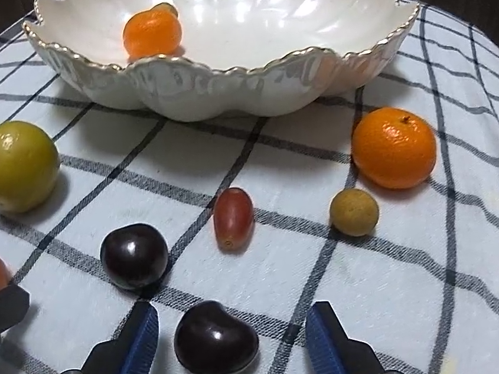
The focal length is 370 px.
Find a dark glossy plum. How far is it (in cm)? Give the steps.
Pixel: (214, 344)
Edges: (180, 320), (245, 367)
Size in the image = sqrt((245 - 180)^2 + (367 - 320)^2) = 80 px
Physical size: about 2.7 cm
Distance from the camera = focal length * physical size / size in the image = 370 * 2.7 / 80 = 12.5 cm
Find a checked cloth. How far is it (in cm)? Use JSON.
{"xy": [486, 278], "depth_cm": 14.1}
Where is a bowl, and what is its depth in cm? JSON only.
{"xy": [280, 30], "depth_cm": 28.7}
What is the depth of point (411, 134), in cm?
15.9
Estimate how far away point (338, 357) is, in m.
0.087
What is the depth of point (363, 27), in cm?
24.4
